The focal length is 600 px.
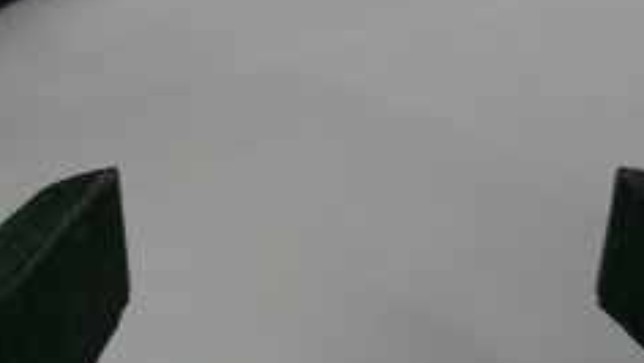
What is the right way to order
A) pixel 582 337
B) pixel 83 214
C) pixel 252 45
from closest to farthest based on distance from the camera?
pixel 83 214 < pixel 582 337 < pixel 252 45

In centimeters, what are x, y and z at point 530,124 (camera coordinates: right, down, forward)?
(9.4, -2.6, 26.8)

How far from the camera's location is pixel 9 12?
40.3 centimetres

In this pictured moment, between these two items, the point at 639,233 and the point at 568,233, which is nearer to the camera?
the point at 639,233

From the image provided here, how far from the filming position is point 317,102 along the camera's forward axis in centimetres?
29.6

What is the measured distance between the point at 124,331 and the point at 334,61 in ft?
0.572

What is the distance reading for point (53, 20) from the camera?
1.271 feet

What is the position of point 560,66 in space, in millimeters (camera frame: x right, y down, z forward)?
(117, -57, 292)

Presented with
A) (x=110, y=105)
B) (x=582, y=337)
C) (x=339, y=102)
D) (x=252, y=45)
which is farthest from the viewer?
(x=252, y=45)

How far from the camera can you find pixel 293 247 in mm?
238

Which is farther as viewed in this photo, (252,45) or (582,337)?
(252,45)

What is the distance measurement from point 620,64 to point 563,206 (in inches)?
3.89

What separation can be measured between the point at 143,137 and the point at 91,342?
0.221 metres

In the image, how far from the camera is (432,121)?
0.277 m

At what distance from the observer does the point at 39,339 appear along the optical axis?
0.237ft

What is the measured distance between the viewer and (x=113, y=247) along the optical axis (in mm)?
93

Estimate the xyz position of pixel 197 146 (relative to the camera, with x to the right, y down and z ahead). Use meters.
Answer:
(-0.060, -0.017, 0.285)

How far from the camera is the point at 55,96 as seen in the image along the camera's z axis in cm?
32.8

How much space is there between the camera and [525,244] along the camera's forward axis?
0.225 meters

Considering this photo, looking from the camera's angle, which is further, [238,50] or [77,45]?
[77,45]

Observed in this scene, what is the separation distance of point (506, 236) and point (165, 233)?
13.8 cm

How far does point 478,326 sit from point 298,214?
85 mm

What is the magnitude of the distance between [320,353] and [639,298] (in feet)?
0.424
